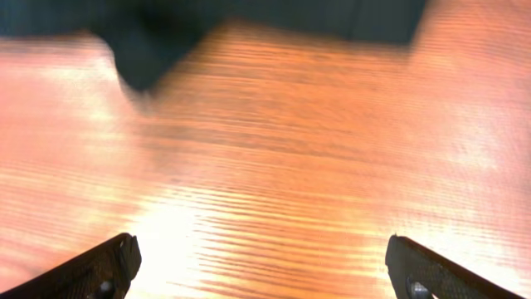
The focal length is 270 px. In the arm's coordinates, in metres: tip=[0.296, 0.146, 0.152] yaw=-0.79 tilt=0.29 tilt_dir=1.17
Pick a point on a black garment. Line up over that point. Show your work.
Black garment: pixel (152, 30)
Where the gripper would land: (283, 158)
Gap right in the image ≈ -0.125 m
Gap up in the image ≈ 0.120 m
Image right, in the arm's axes = (cos(yaw), sin(yaw)) = (cos(-0.79), sin(-0.79)) = (0.704, -0.710)
Image up, in the arm's axes = (-sin(yaw), cos(yaw)) = (0.710, 0.704)
Move = gap right × image right + gap up × image up = -0.125 × (0.704, -0.710) + 0.120 × (0.710, 0.704) = (-0.003, 0.173) m
Target = tip + move = (0.296, 0.146) + (-0.003, 0.173) = (0.293, 0.319) m
Distance to move = √((-0.003)² + 0.173²) = 0.173 m
Lined up already (within 0.02 m)? 0.173 ≥ 0.02, so no
